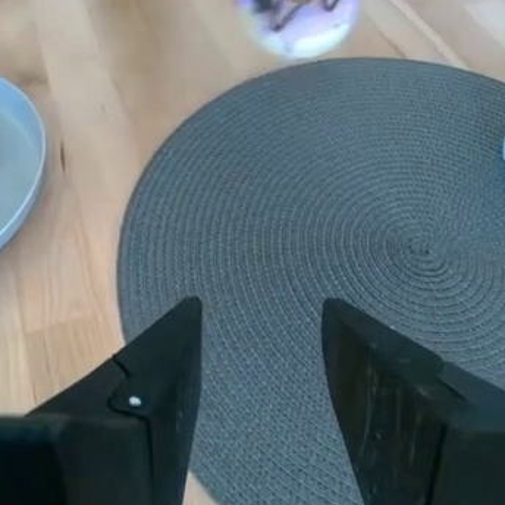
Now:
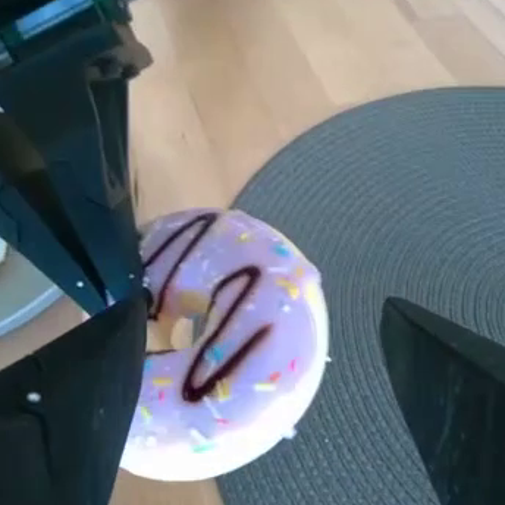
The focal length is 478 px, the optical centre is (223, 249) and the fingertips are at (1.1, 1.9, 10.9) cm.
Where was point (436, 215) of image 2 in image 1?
[318, 166]
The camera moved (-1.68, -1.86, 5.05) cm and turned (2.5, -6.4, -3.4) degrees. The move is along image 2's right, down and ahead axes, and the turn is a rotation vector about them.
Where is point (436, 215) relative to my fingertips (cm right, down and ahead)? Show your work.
Match in image 1: (318, 166)
Lens distortion: small
Without the rotation = (318, 166) rotated by (-2.5, 6.4, 3.4) degrees = (378, 193)
Shift in x = 378 − 436 = -58 px
Pixels from centre = 378 − 223 = 155 px
Depth = (focal length × move right − pixels from centre × move ahead) ÷ shift = (478 × (-1.68) − 155 × 5.05) ÷ (-58) = (-803.04 − 782.75) ÷ (-58) = -1585.79 ÷ (-58) = 27.3 cm
Right of the camera = (x − centre x) × depth ÷ focal length = (436 − 223) × 27.3 ÷ 478 = 12.2 cm
Down from the camera = (y − centre y) × depth ÷ focal length = (215 − 249) × 27.3 ÷ 478 = -1.9 cm
Offset = (right, down, depth) − fingertips = (12.2, -1.9, 27.3) − (1.1, 1.9, 10.9) = (11.1, -3.8, 16.4) cm
If I closed now, would that point be between the fingertips? no
